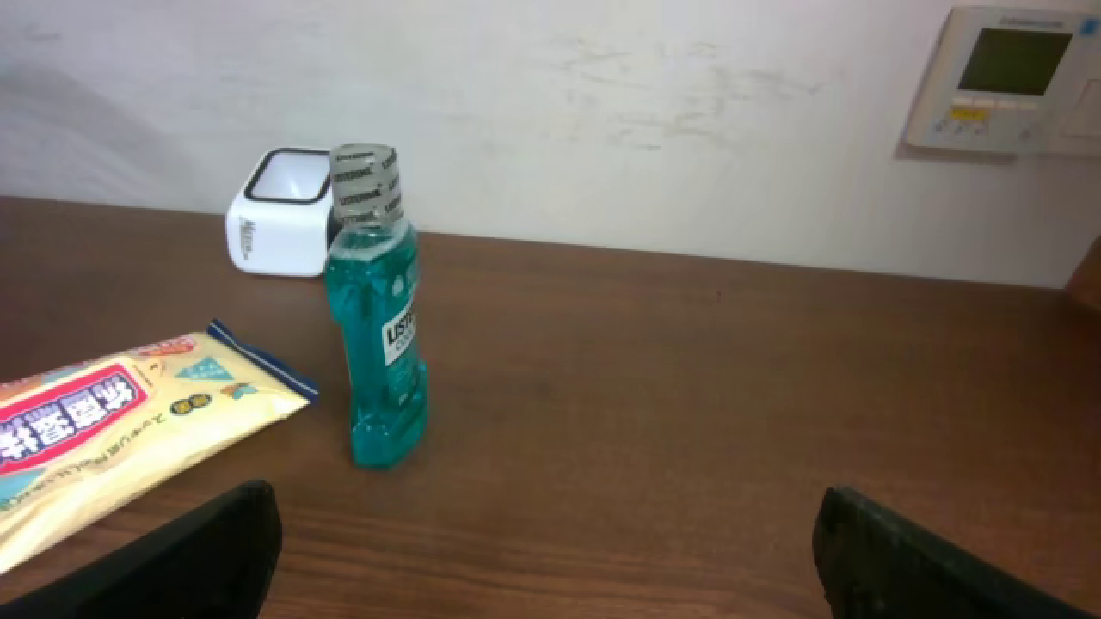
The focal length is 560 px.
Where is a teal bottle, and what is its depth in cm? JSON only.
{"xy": [382, 310], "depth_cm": 27.7}
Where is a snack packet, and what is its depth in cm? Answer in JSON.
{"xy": [119, 437], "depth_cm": 28.4}
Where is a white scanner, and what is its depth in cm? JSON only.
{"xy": [282, 210], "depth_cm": 49.6}
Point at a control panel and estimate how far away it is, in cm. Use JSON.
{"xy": [1015, 78], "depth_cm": 53.4}
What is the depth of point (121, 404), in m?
0.302
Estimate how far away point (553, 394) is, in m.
0.398
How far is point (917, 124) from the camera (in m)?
0.558
